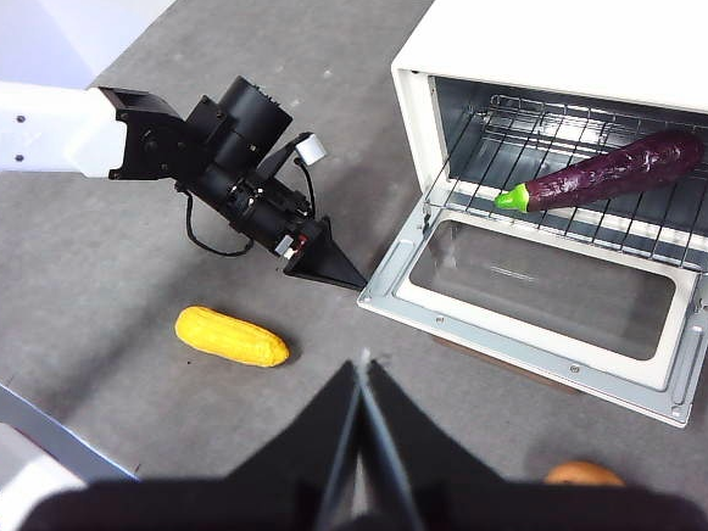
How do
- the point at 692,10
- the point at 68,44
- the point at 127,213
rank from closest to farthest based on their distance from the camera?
the point at 692,10, the point at 127,213, the point at 68,44

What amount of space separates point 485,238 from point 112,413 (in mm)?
438

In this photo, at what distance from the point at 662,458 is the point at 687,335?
10.1 centimetres

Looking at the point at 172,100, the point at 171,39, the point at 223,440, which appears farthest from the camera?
the point at 171,39

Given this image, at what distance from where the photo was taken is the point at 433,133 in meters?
0.525

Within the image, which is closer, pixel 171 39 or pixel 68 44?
pixel 171 39

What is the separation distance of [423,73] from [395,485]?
1.405 feet

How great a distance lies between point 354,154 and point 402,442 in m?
0.645

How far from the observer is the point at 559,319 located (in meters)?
0.519

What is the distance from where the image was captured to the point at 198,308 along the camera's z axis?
591mm

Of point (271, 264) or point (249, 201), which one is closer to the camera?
point (249, 201)

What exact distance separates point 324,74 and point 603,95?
0.505m

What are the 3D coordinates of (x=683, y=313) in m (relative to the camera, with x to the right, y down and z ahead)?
(0.280, 0.041, 0.465)

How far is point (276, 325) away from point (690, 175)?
419 mm

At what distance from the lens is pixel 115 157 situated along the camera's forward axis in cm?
41.6

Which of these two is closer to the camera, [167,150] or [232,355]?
[167,150]

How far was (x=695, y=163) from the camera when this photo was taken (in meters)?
0.455

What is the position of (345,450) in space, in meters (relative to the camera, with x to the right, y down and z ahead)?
(-0.001, 0.033, 0.097)

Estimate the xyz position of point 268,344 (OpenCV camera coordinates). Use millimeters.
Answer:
(-85, 78, 546)

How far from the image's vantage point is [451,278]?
574mm

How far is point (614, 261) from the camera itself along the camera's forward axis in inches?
19.54

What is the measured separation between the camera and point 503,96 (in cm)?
56.5

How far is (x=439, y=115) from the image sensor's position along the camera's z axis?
0.510 m
